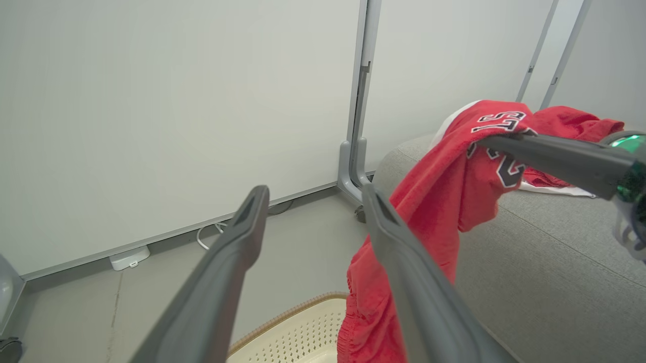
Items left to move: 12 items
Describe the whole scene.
A dark gripper on the right holds up a piece of red clothing with white, dark-edged lettering, which hangs down toward a cream basket with small holes. A grey upholstered seat is on the right, and white panels stand behind it on a grey floor. Two more grey gripper fingers reach into view from the bottom.
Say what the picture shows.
The picture shows a robot gripper holding red clothing between a perforated cream basket and a grey upholstered seat.
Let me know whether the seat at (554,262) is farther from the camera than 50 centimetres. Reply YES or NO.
NO
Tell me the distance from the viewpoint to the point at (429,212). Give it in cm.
17.0
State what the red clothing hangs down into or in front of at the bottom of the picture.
The red clothing hangs down at the cream basket with small holes.
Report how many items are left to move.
There are 12 items left to move.
